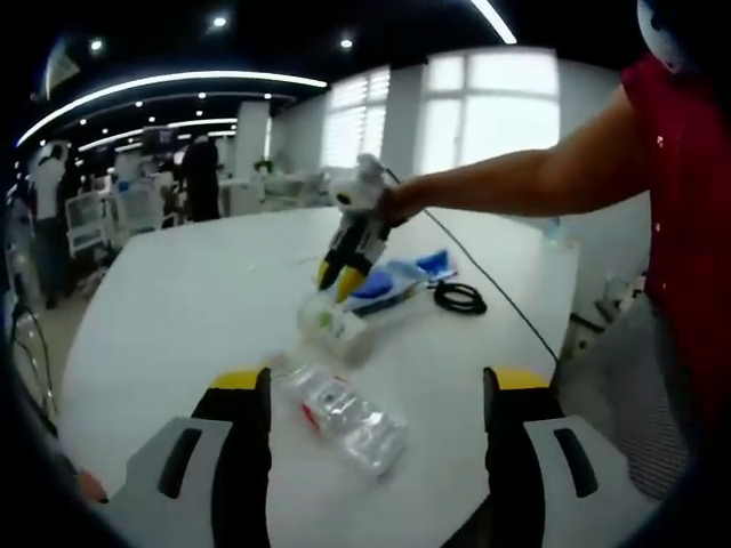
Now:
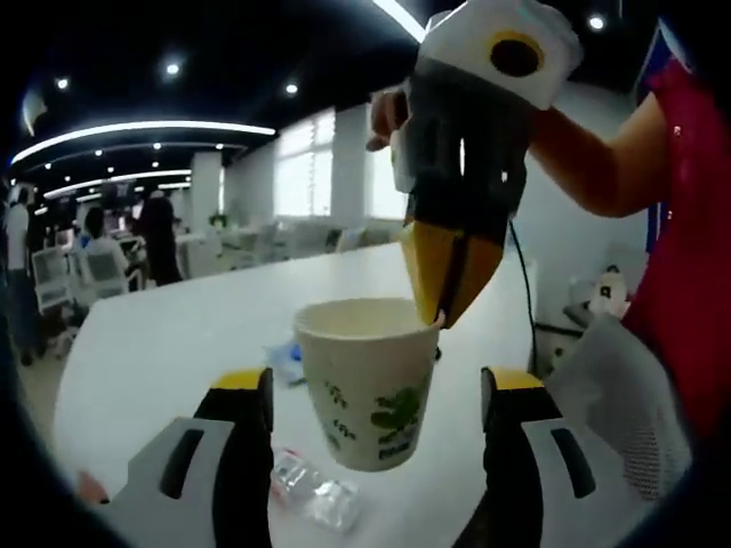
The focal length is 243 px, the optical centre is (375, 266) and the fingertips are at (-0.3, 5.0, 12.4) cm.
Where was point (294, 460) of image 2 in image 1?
[342, 387]
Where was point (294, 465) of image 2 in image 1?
[341, 392]
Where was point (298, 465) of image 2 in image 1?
[346, 393]
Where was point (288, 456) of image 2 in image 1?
[336, 382]
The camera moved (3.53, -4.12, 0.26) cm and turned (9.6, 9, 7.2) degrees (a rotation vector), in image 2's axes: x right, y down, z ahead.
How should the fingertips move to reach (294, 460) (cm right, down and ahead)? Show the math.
In image 1: (342, 387)
Lens distortion: too large to triangulate
Estimated depth ≈ 16.5 cm
Right of the camera ≈ -7.7 cm
Down from the camera ≈ 18.4 cm
Offset = (right, down, depth) − fingertips = (-7.7, 18.4, 16.5) − (-0.3, 5.0, 12.4) = (-7.4, 13.4, 4.1) cm
Between the fingers? no
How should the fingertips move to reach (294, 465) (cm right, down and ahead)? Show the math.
In image 1: (341, 392)
Lens distortion: too large to triangulate
Estimated depth ≈ 15.9 cm
Right of the camera ≈ -7.6 cm
Down from the camera ≈ 18.4 cm
Offset = (right, down, depth) − fingertips = (-7.6, 18.4, 15.9) − (-0.3, 5.0, 12.4) = (-7.3, 13.4, 3.5) cm
Between the fingers? no
